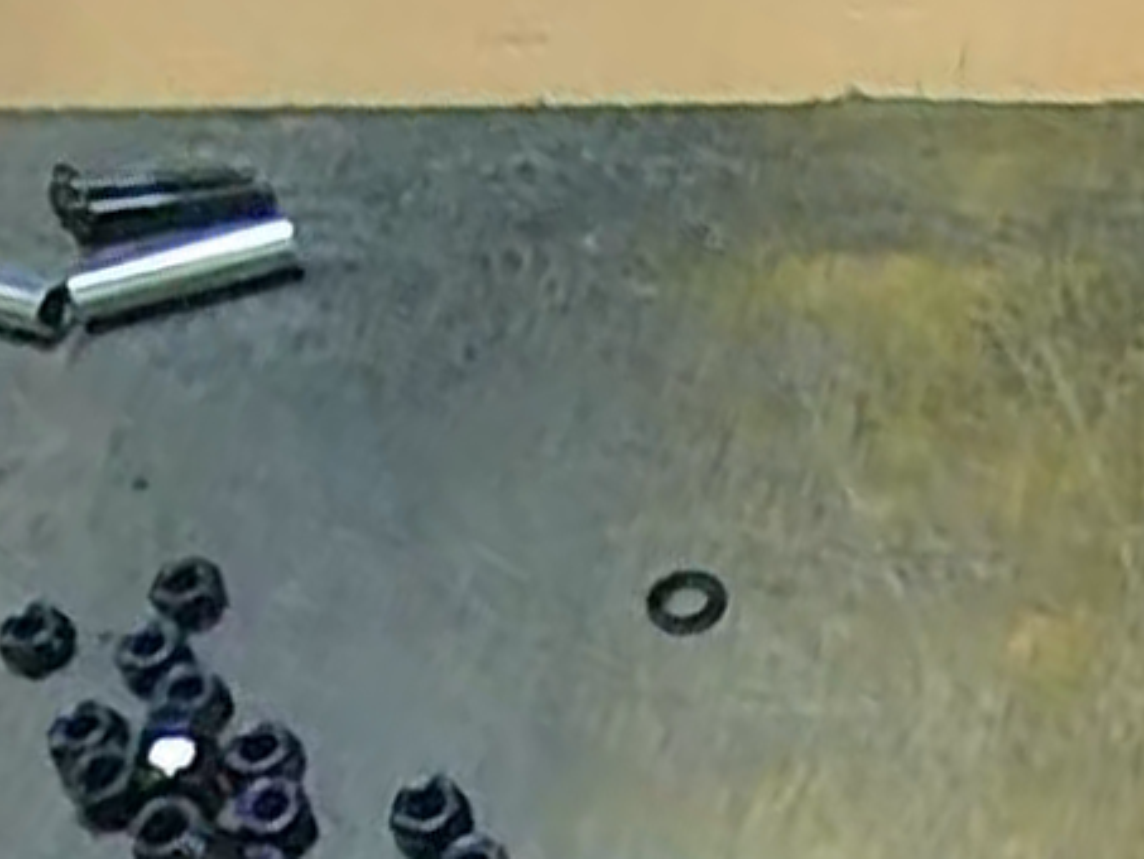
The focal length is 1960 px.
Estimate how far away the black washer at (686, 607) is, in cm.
47.5
